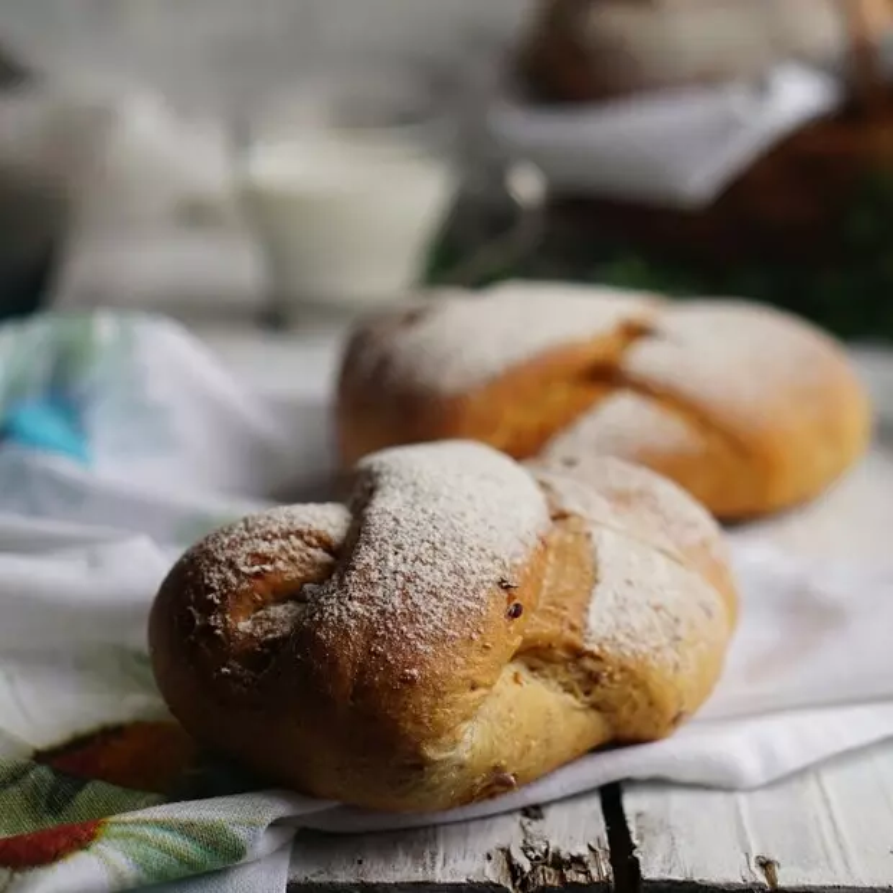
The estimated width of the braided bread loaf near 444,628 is 9cm.
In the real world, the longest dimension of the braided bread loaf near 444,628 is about 16cm.
